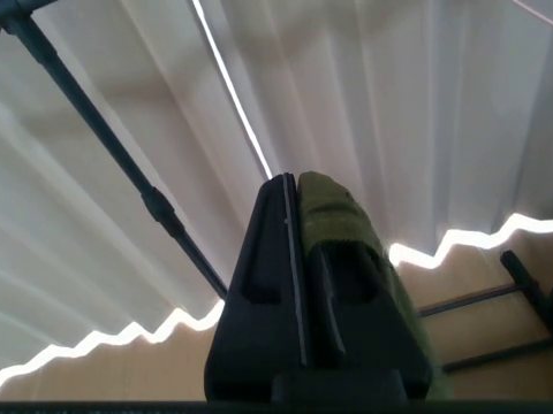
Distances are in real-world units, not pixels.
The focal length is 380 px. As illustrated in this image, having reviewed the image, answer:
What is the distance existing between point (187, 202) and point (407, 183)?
1.829 feet

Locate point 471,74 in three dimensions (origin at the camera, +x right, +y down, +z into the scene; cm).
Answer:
(38.6, -26.4, 76.0)

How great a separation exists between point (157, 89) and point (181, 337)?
97.1 cm

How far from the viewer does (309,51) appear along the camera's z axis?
28.11 inches

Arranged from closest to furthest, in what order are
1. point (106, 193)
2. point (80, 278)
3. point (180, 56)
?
point (180, 56)
point (106, 193)
point (80, 278)

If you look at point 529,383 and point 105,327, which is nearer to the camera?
point 529,383

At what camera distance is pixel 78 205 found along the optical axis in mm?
948

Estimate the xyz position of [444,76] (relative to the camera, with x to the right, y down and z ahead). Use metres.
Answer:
(0.333, -0.261, 0.763)

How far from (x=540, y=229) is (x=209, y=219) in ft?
3.127

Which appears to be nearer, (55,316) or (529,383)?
(529,383)

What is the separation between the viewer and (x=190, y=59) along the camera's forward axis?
2.325 feet

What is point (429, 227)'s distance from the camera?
3.557ft

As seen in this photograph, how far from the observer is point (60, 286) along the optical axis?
45.98 inches

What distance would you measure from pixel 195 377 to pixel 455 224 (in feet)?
3.168

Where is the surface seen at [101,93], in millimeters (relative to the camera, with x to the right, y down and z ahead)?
(-348, -226, 740)

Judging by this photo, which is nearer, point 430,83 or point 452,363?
point 430,83

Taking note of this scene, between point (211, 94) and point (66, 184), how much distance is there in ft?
1.452

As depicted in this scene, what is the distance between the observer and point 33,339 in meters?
1.375

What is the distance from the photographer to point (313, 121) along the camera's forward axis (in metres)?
0.821

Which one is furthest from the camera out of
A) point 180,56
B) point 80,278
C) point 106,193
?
point 80,278

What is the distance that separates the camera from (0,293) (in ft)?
3.759

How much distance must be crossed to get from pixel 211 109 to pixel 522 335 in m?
1.019

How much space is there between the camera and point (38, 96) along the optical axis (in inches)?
29.28
